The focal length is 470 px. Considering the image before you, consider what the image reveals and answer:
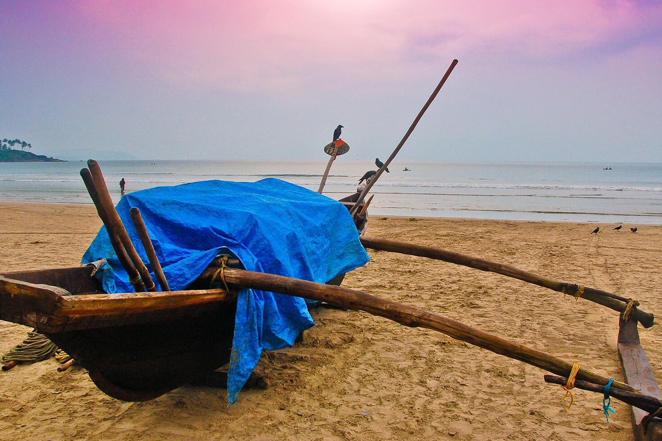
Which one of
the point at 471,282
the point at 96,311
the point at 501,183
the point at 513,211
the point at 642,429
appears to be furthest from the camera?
the point at 501,183

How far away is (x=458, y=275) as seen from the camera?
23.7 feet

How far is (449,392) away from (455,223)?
1105 centimetres

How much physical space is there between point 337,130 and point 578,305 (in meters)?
3.84

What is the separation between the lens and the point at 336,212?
15.1 ft

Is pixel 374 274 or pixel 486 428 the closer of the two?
pixel 486 428

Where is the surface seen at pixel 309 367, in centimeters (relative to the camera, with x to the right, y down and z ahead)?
(-18, 122, 389)

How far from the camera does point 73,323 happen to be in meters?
1.95

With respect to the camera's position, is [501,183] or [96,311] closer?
[96,311]

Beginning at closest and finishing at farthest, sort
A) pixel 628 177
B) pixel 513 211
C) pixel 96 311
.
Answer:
1. pixel 96 311
2. pixel 513 211
3. pixel 628 177

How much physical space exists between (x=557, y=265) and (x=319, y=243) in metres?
5.60

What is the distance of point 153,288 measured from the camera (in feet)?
8.41

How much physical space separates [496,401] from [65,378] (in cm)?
325

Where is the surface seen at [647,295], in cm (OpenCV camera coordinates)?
(419, 99, 607)

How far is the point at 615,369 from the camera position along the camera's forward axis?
3.89 m

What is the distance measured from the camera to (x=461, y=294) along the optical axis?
607 cm

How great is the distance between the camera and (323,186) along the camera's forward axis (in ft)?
20.0

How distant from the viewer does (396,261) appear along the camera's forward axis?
8.21 m

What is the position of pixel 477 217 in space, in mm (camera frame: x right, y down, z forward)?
(5293, -114, 16698)

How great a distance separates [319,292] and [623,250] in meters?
9.14

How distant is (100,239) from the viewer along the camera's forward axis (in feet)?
10.6

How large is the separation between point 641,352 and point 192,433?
3.67 metres

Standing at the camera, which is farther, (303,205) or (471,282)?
(471,282)
